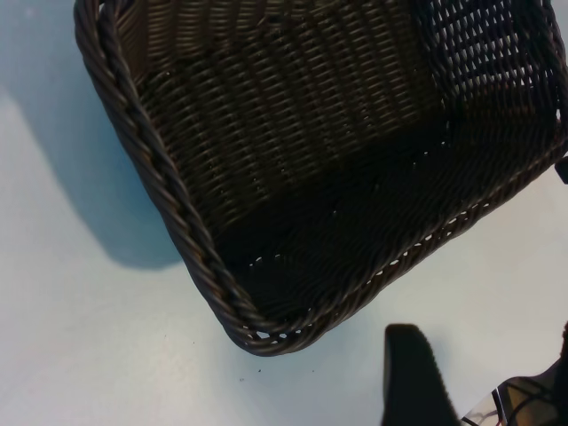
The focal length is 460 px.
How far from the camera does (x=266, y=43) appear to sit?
0.263 m

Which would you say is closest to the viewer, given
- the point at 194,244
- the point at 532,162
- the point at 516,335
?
the point at 194,244

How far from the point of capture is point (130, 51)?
209mm

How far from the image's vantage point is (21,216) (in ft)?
0.705

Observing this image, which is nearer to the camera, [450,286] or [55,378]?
[55,378]

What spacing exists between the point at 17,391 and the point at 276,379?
0.458 feet

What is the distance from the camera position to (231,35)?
0.825ft

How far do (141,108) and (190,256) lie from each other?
62 millimetres

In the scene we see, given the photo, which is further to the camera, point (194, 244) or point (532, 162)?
point (532, 162)

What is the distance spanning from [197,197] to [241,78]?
0.234 ft

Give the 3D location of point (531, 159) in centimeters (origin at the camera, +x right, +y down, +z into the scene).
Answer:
(13.9, -2.4, 26.7)

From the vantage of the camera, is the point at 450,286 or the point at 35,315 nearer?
the point at 35,315

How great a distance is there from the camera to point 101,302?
0.233 m

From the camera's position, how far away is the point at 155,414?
0.815 ft

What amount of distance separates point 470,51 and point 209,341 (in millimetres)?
243

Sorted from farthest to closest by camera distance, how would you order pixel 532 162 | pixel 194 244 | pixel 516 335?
pixel 516 335
pixel 532 162
pixel 194 244

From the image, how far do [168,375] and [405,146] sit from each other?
20.4 centimetres

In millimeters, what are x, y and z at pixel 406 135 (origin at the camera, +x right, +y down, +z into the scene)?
(79, -45, 311)

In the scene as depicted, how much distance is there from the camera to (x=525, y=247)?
40.8cm

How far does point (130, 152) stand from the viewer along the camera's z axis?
7.21 inches

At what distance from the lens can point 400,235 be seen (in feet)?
0.780

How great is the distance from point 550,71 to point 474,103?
0.152 feet

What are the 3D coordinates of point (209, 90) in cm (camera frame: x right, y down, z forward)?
(-4.3, -5.9, 24.8)
